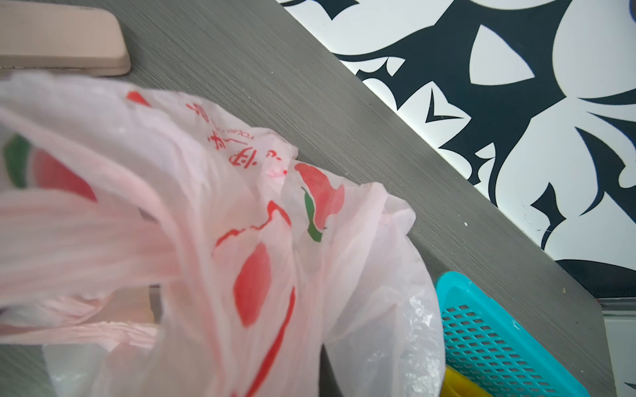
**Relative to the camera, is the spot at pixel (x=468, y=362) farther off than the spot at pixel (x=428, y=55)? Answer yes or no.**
No

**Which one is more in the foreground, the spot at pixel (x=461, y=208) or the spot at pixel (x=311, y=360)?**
The spot at pixel (x=311, y=360)

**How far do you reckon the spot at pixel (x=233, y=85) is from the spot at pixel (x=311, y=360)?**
Approx. 354mm

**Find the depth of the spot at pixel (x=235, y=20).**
Approx. 392mm

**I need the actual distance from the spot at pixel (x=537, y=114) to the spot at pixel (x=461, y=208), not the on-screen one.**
Approx. 189mm

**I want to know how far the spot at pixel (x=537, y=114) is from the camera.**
Approx. 387mm

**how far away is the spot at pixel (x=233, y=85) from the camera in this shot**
Approx. 338mm

